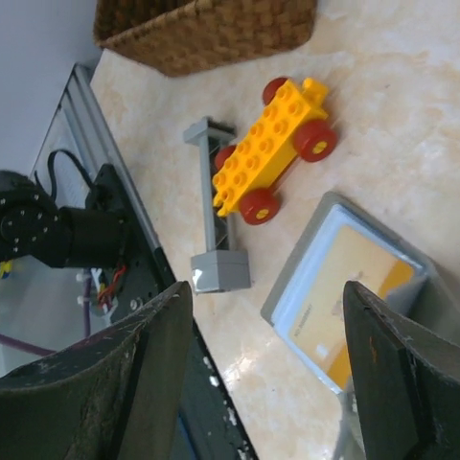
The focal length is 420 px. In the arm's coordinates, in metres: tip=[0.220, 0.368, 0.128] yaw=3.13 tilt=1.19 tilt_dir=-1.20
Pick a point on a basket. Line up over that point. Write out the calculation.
Basket: at (187, 37)
Where the gripper would land: (407, 294)
Offset right in the image ≈ -0.137 m
Offset up in the image ≈ 0.192 m
Image right, in the arm's axes = (cos(yaw), sin(yaw)) = (cos(3.13), sin(3.13)) = (-1.000, 0.012)
Image up, in the arm's axes = (-sin(yaw), cos(yaw)) = (-0.012, -1.000)
Move = offset right · image right + offset up · image up = -0.137 · (-1.000, 0.012) + 0.192 · (-0.012, -1.000) = (0.135, -0.194) m
Target = tip + move = (0.220, 0.368) + (0.135, -0.194) = (0.355, 0.174) m
Distance to move = √(0.135² + (-0.194)²) = 0.236 m
Already lined up (within 0.02 m)? 0.236 ≥ 0.02, so no
